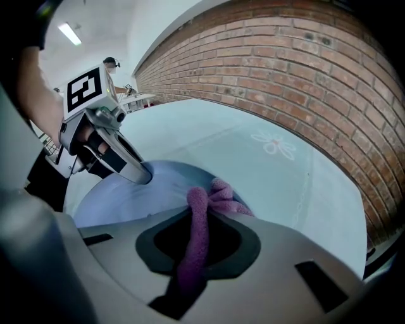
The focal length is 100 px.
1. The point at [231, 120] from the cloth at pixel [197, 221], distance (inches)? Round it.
15
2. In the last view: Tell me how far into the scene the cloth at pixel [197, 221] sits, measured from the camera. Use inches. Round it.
3
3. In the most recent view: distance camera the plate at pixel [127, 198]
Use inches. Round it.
5
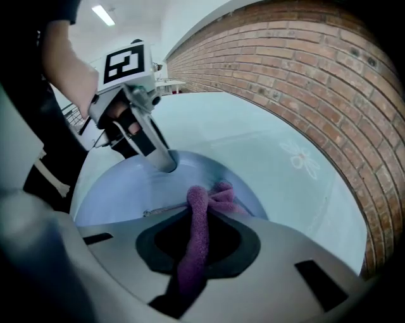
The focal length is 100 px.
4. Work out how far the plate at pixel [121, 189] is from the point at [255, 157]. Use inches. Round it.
10
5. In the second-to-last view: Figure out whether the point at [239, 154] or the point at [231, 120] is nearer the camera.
point at [239, 154]
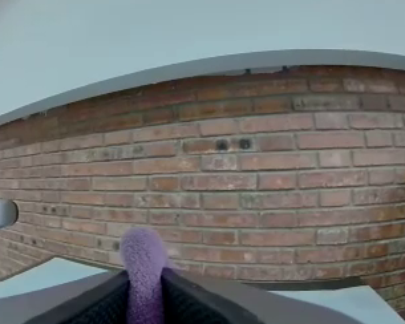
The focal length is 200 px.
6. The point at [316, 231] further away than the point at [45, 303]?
Yep
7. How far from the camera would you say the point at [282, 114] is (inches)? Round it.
25
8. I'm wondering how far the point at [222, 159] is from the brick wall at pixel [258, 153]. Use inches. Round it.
4
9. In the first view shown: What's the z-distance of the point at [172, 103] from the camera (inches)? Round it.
25
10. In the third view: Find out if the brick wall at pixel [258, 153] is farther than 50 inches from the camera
Nope
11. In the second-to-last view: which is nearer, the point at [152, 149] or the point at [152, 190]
point at [152, 149]
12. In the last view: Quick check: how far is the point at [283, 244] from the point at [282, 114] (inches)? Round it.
16
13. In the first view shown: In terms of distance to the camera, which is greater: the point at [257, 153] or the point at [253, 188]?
point at [257, 153]
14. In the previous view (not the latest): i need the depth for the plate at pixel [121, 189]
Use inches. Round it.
5
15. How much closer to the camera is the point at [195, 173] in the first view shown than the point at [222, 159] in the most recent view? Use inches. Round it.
20
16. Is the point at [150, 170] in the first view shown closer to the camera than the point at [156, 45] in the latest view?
Yep
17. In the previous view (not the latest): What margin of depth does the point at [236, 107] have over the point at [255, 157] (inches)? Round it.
8
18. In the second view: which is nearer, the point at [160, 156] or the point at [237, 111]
point at [160, 156]
